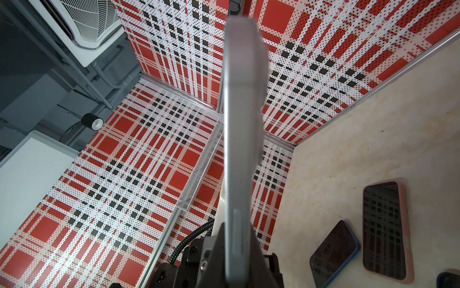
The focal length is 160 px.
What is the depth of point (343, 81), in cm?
52.8
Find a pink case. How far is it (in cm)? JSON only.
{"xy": [384, 229], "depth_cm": 28.0}
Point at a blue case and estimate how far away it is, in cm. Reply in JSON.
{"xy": [333, 251], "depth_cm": 36.1}
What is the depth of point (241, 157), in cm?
4.5
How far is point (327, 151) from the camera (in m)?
0.556
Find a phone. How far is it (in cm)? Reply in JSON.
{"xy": [243, 99], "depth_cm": 4.0}
